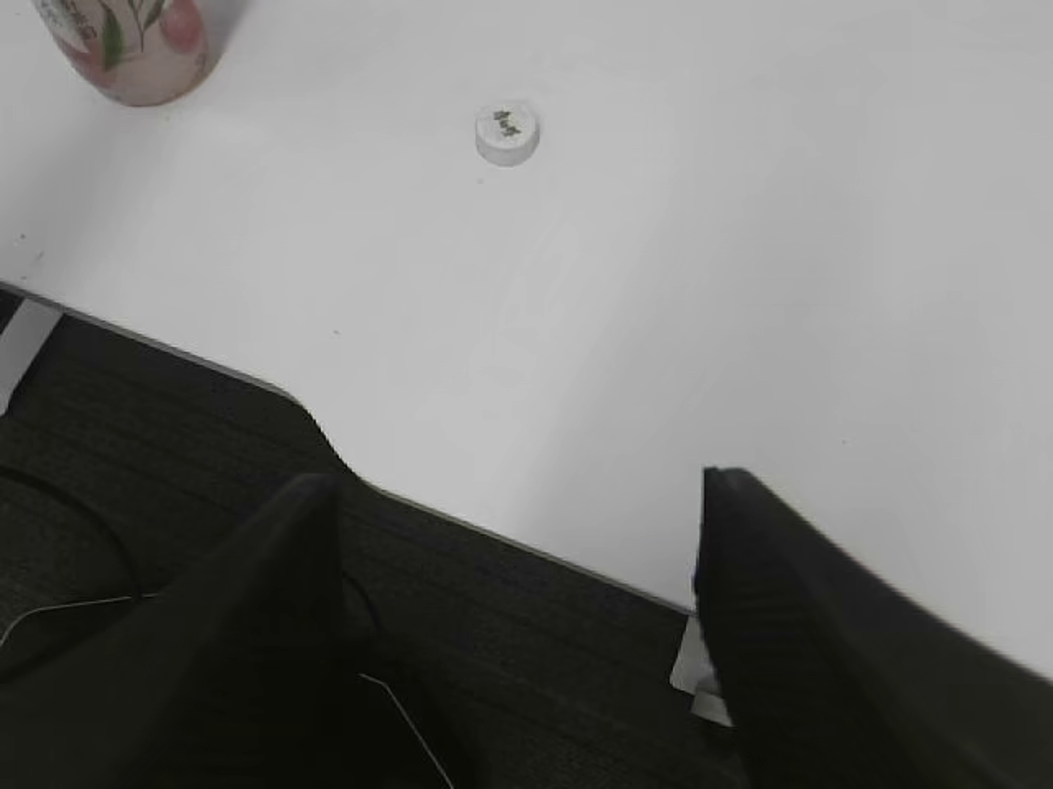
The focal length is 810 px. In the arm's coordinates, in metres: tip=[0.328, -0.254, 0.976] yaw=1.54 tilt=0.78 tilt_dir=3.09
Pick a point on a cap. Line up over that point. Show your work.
Cap: pixel (507, 130)
Going straight down, the gripper lands at: (496, 646)
Offset right in the image ≈ 0.003 m
Offset up in the image ≈ 0.211 m
Image right, in the arm's axes = (cos(yaw), sin(yaw)) = (cos(1.54), sin(1.54)) = (0.031, 1.000)
Image up, in the arm's axes = (-sin(yaw), cos(yaw)) = (-1.000, 0.031)
Move = offset right * image right + offset up * image up = 0.003 * (0.031, 1.000) + 0.211 * (-1.000, 0.031) = (-0.211, 0.010) m
Target = tip + move = (0.328, -0.254) + (-0.211, 0.010) = (0.117, -0.244) m
Distance to move = sqrt((-0.211)^2 + 0.010^2) = 0.211 m
Lined up to begin with (within 0.02 m)? 0.211 >= 0.02, so no
